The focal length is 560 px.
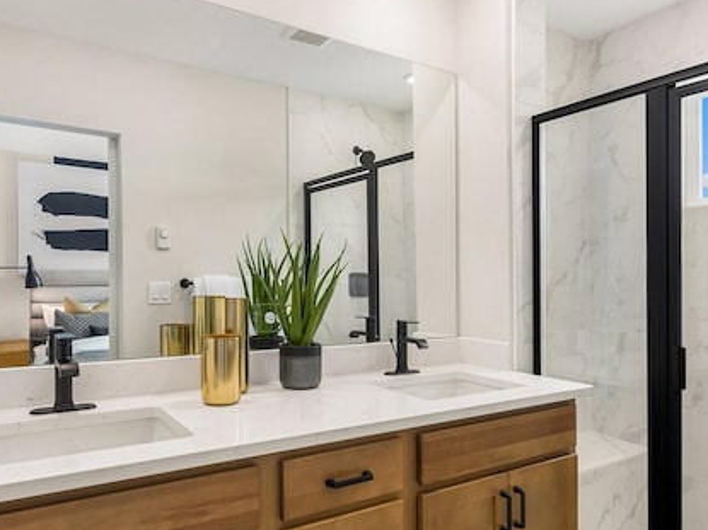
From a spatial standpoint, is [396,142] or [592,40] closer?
[396,142]

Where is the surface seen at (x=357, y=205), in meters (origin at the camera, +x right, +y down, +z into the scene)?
(0.01, -0.22, 2.09)

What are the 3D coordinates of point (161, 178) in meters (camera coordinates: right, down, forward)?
(-0.58, -0.26, 1.69)

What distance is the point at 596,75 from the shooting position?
9.94ft

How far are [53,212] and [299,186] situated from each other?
779mm

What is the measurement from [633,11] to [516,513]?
2373mm

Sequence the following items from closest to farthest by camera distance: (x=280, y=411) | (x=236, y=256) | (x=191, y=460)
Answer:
(x=191, y=460), (x=280, y=411), (x=236, y=256)

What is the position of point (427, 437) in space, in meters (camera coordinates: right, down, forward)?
(0.18, 0.44, 1.41)

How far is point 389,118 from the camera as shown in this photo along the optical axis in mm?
2187

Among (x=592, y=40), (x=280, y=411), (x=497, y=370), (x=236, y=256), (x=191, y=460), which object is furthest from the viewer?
(x=592, y=40)

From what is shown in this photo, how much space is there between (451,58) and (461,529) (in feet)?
5.89

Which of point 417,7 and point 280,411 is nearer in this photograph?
point 280,411

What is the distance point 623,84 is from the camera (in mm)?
2878

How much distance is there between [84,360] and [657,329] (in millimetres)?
1766

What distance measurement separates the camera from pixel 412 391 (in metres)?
1.94

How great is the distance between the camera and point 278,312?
1.78 meters

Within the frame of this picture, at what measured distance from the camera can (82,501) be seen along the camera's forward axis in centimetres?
95

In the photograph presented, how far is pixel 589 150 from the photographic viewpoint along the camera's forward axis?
7.27 ft

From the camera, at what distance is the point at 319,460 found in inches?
48.4

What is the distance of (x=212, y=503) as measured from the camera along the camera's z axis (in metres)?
1.08

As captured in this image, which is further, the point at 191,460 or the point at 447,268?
the point at 447,268

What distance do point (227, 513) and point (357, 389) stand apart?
0.69 m

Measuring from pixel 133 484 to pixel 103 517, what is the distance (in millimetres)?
71
